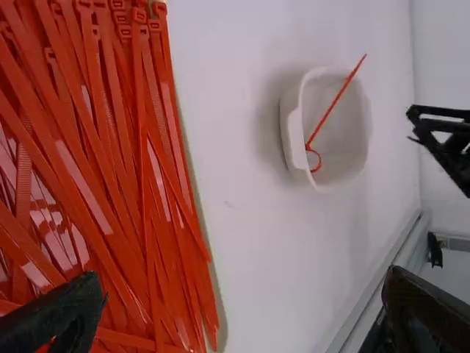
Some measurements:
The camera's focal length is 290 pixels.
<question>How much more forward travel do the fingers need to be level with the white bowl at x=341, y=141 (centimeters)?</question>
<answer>Approx. 35.4 cm.</answer>
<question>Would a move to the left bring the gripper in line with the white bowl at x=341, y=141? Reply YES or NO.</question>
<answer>NO.</answer>
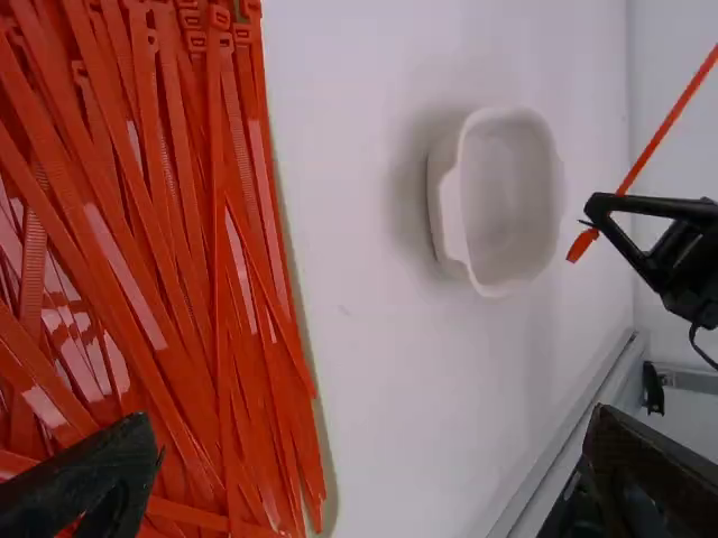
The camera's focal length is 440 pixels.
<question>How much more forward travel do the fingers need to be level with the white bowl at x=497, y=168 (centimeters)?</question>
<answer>Approx. 35.1 cm.</answer>
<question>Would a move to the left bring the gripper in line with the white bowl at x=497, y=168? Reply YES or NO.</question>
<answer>NO.</answer>
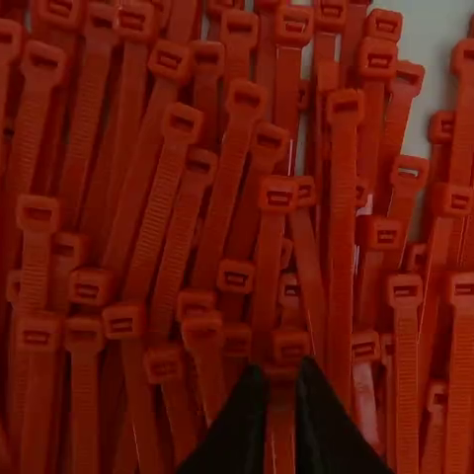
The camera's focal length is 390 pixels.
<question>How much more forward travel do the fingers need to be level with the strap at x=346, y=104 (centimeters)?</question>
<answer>Approx. 3.1 cm.</answer>
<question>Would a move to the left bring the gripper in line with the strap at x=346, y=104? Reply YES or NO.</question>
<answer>NO.</answer>
